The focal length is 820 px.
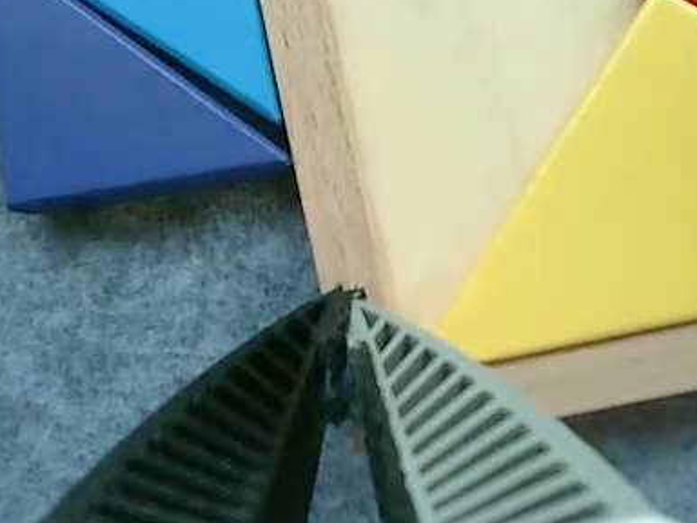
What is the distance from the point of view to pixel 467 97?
0.128 meters

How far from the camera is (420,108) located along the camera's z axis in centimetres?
12.9

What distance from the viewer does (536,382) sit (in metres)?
0.121

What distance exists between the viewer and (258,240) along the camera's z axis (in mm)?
137

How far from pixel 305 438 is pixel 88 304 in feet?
0.176

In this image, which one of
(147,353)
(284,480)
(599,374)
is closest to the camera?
(284,480)

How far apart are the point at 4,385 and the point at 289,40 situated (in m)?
0.076

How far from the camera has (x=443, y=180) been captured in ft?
0.421

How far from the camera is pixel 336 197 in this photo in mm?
125

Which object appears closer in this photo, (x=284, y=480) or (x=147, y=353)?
(x=284, y=480)

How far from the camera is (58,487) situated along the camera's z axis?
0.471 ft

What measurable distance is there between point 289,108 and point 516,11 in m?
0.039

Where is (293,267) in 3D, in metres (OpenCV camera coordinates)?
(-0.009, 0.001, 0.136)

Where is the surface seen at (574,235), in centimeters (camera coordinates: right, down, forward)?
(3.3, -0.4, 11.8)

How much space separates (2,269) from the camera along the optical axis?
14.5 cm

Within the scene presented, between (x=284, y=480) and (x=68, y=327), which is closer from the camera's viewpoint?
(x=284, y=480)

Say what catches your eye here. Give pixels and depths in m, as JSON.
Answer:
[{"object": "tray", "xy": [300, 86], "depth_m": 0.126}]

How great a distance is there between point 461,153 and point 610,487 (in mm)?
60
